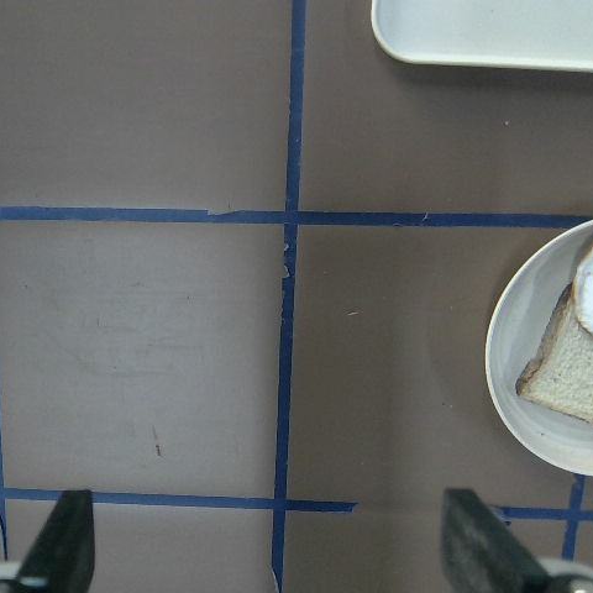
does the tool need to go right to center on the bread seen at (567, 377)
yes

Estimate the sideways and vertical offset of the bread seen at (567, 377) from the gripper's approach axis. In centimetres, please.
right: 25 centimetres and down: 3 centimetres

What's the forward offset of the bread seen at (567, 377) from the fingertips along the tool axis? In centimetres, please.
~27 centimetres

